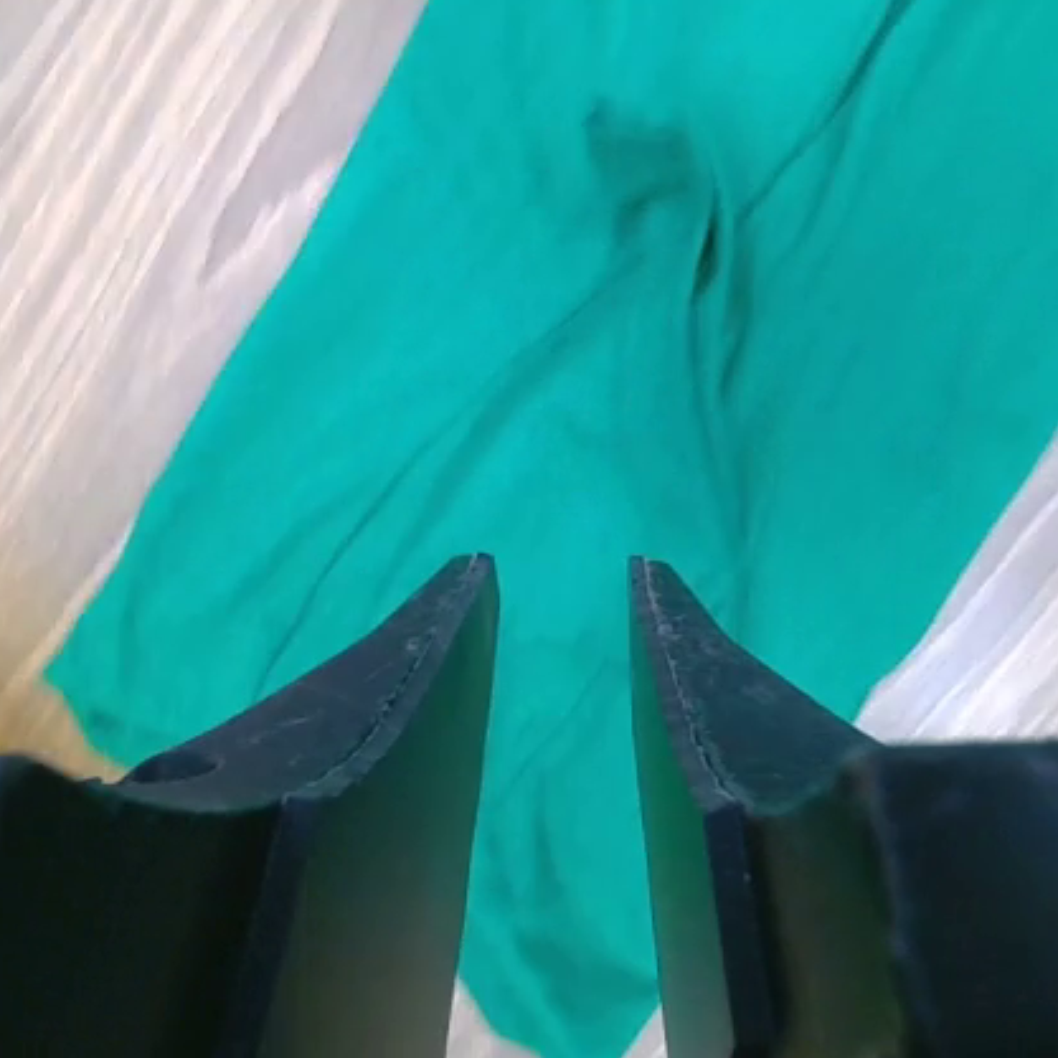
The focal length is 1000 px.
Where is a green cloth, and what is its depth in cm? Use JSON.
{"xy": [775, 171], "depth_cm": 26.6}
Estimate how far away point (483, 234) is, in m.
0.279
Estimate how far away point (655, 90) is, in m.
0.268
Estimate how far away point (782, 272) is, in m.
0.268
